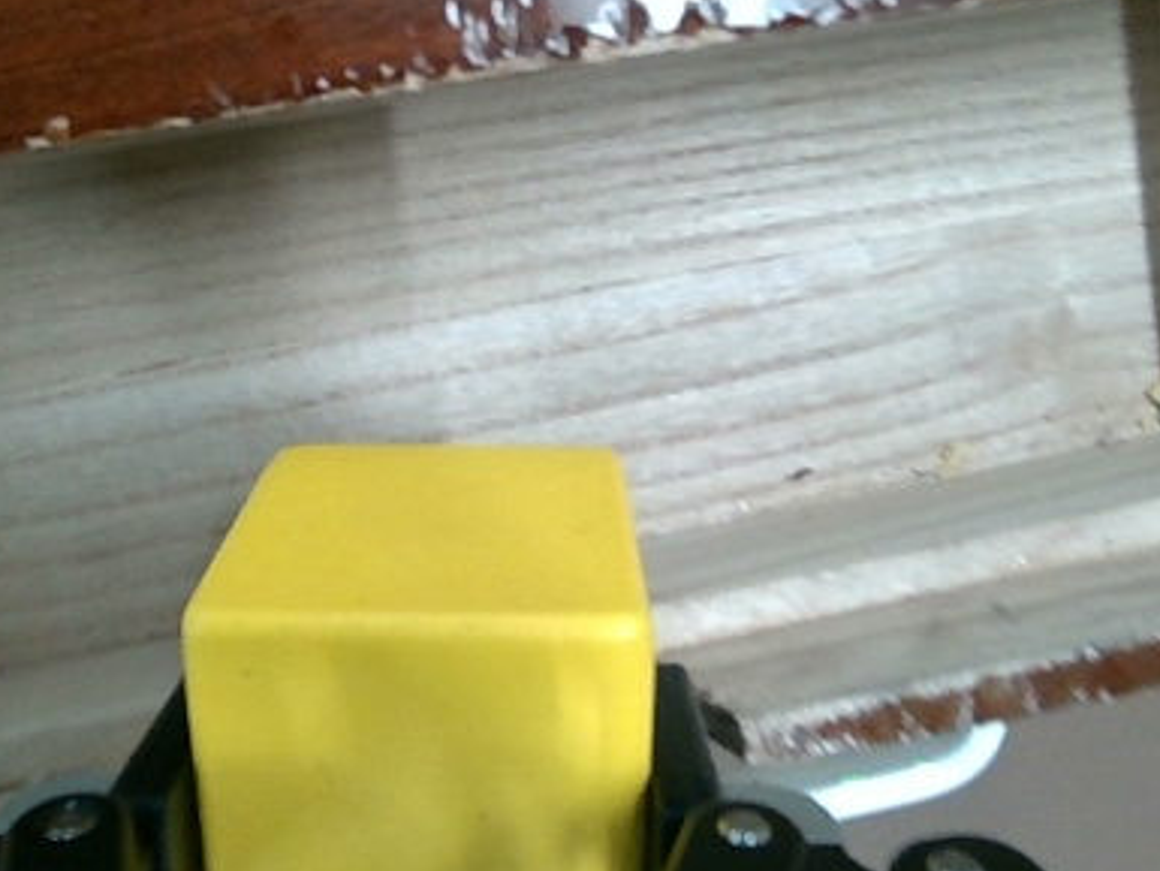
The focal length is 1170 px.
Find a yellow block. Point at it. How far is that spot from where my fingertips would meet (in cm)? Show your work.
Where the fingertips would meet: at (446, 727), depth ≈ 16.4 cm
Yellow block: at (417, 631), depth ≈ 12.4 cm
Forward = object depth − fingertip depth = 12.4 − 16.4 = -4.0 cm
Right of the fingertips ≈ 0.0 cm
Down from the fingertips ≈ -2.5 cm
Distance = √(forward² + right² + down²) = √((-4.0)² + 0.0² + (-2.5)²) = 4.7 cm
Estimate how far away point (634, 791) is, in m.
0.126
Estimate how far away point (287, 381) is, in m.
0.246
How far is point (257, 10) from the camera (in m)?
0.155
